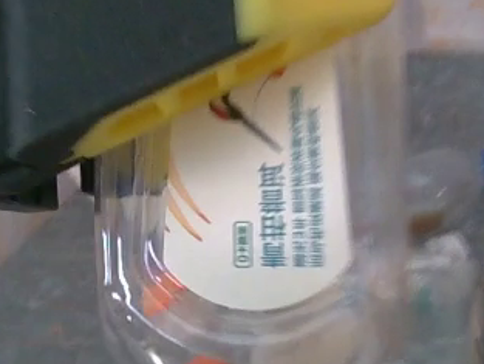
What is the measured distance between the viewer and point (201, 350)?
10.5 centimetres

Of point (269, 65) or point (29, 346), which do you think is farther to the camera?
point (29, 346)

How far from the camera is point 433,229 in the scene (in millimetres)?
426

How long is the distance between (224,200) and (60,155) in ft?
0.091

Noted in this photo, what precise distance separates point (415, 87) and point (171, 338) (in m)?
0.523

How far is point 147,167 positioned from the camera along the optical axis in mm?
106

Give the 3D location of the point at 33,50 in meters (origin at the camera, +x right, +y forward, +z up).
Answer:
(-0.030, 0.087, 0.019)

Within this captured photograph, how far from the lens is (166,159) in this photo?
0.345 feet

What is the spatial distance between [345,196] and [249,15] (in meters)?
0.034

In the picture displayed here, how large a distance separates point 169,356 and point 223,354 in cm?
1.0

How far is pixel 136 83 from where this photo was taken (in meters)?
0.087

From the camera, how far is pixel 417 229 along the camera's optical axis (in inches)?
16.54

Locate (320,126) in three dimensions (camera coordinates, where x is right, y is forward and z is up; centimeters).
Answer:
(1.3, 10.4, 0.9)

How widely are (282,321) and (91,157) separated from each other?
4.3 centimetres

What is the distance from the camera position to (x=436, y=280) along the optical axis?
33.0 cm

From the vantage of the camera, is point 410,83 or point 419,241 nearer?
point 419,241

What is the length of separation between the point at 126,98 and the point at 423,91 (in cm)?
52.6

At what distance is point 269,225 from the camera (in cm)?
10.2

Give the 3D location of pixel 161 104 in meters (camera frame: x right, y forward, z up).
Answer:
(-0.012, 0.094, 0.012)

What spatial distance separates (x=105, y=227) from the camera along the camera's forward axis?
0.363 ft

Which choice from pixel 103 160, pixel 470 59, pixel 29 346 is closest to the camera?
pixel 103 160

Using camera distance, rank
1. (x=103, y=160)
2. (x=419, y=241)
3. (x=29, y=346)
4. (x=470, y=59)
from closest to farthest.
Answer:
1. (x=103, y=160)
2. (x=419, y=241)
3. (x=29, y=346)
4. (x=470, y=59)

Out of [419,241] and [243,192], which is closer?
[243,192]
